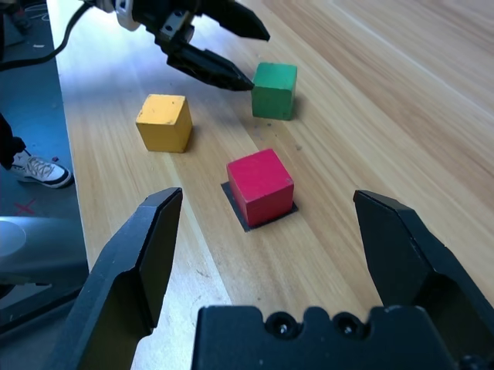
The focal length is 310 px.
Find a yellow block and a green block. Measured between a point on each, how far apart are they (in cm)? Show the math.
Yellow block: at (164, 121), depth ≈ 27.7 cm
Green block: at (275, 80), depth ≈ 30.1 cm
Gap across the image ≈ 11.3 cm
Depth gap = 30.1 − 27.7 = 2.4 cm
Total distance = √(gap across the image² + depth gap²) = √(11.3² + 2.4²) = 11.6 cm
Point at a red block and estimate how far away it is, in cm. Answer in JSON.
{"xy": [261, 184], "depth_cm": 23.0}
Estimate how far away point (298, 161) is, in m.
0.29
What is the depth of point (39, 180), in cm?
123.4
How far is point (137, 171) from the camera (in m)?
0.30
